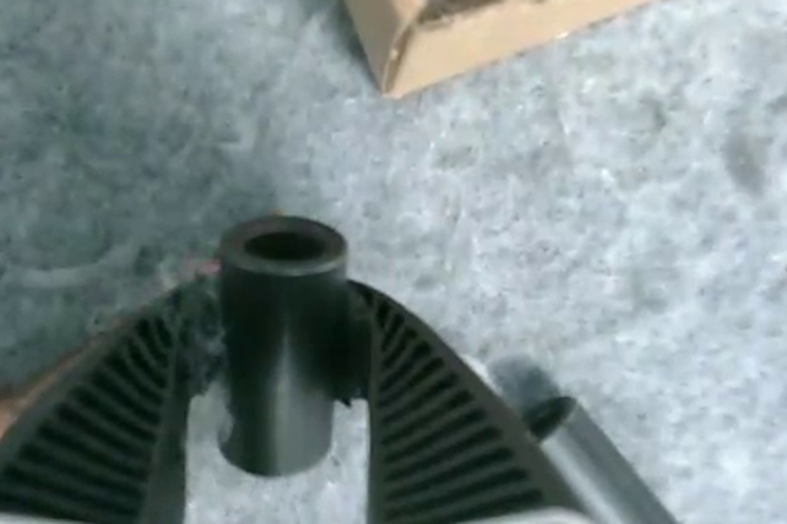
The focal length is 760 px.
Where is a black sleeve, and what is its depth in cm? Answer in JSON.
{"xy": [284, 340], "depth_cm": 10.8}
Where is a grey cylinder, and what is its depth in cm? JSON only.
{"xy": [597, 482], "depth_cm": 13.4}
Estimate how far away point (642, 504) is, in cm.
13.4
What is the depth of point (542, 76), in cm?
16.0
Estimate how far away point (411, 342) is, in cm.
10.9
